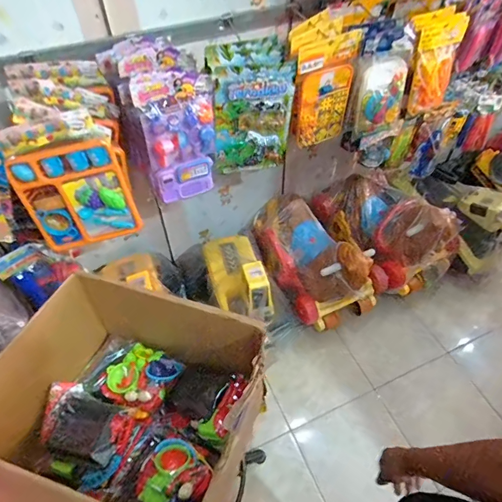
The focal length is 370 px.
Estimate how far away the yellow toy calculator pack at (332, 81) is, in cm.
119.3
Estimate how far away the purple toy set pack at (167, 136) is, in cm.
105.3
